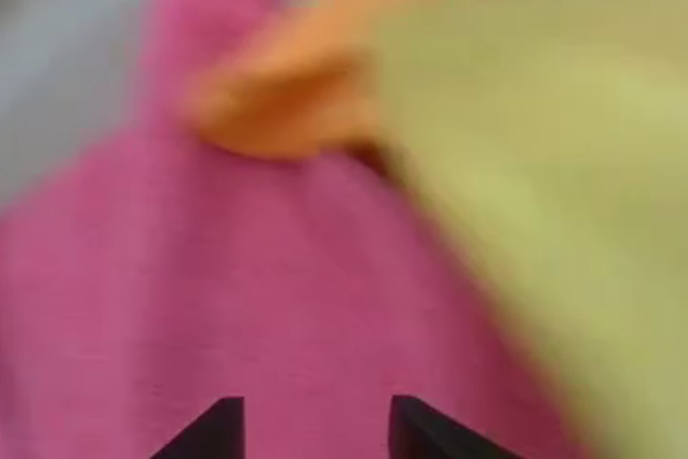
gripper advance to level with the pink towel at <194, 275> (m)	0.062
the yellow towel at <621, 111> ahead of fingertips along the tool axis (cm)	3.6
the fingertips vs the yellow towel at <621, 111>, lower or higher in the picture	lower
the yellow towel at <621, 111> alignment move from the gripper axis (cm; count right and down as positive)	6.4, -5.3
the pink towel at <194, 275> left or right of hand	left
